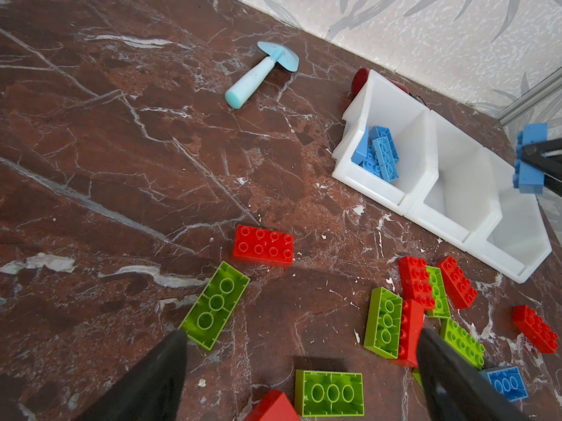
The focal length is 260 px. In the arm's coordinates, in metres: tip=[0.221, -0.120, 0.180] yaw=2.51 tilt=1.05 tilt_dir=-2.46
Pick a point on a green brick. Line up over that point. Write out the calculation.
Green brick: pixel (215, 306)
Where the gripper would land: (217, 355)
Gap right in the image ≈ -0.011 m
Gap up in the image ≈ 0.037 m
Image right, in the arm's axes = (cos(yaw), sin(yaw)) = (cos(2.51), sin(2.51)) = (-0.807, 0.590)
Image up, in the arm's axes = (-sin(yaw), cos(yaw)) = (-0.590, -0.807)
Move = gap right × image right + gap up × image up = -0.011 × (-0.807, 0.590) + 0.037 × (-0.590, -0.807) = (-0.013, -0.036) m
New position = tip + move = (0.221, -0.120) + (-0.013, -0.036) = (0.208, -0.156) m
Length of the move = √((-0.013)² + (-0.036)²) = 0.038 m
Lined up before moving (within 0.02 m)? 0.038 ≥ 0.02, so no
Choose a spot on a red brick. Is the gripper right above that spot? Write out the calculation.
Red brick: pixel (263, 244)
Where the gripper would land: (217, 355)
Gap right in the image ≈ 0.028 m
Gap up in the image ≈ 0.095 m
Image right, in the arm's axes = (cos(yaw), sin(yaw)) = (cos(2.51), sin(2.51)) = (-0.807, 0.590)
Image up, in the arm's axes = (-sin(yaw), cos(yaw)) = (-0.590, -0.807)
Move = gap right × image right + gap up × image up = 0.028 × (-0.807, 0.590) + 0.095 × (-0.590, -0.807) = (-0.079, -0.060) m
New position = tip + move = (0.221, -0.120) + (-0.079, -0.060) = (0.142, -0.180) m
Length of the move = √((-0.079)² + (-0.060)²) = 0.099 m
Lined up (within 0.02 m)? 0.099 ≥ 0.02, so no
